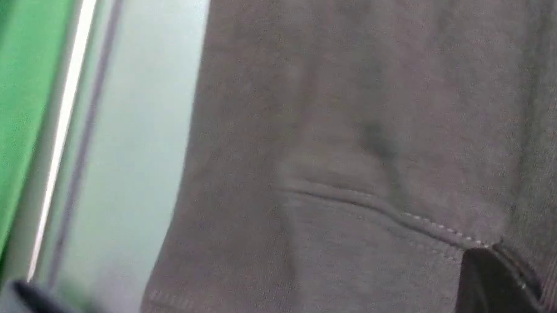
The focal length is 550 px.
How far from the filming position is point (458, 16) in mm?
145

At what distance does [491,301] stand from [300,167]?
0.086 m

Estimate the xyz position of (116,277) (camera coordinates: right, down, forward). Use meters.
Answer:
(-0.059, 0.044, 0.208)

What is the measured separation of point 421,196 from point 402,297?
0.097ft

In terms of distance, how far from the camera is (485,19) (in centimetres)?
14.2

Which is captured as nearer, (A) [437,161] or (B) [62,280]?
(A) [437,161]

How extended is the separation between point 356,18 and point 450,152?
0.154 feet

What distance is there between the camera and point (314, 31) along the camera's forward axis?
168mm

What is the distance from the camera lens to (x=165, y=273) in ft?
0.646

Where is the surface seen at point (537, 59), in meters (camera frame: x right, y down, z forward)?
(0.064, -0.024, 0.134)

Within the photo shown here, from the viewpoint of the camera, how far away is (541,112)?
133mm

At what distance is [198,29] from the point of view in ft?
0.593

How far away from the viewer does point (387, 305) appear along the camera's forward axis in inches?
6.25

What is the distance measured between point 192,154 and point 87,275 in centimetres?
6.7

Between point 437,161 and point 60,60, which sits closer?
point 437,161

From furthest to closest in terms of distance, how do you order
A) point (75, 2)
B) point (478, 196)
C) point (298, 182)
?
point (75, 2)
point (298, 182)
point (478, 196)

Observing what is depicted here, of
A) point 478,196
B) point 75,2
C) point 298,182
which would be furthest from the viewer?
point 75,2

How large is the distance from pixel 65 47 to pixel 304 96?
9.4cm

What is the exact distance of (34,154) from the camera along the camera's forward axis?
218 mm

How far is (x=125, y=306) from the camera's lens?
0.207 meters

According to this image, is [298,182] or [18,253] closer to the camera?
[298,182]

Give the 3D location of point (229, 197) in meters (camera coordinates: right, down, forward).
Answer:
(-0.016, 0.014, 0.186)

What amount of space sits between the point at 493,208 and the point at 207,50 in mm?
100
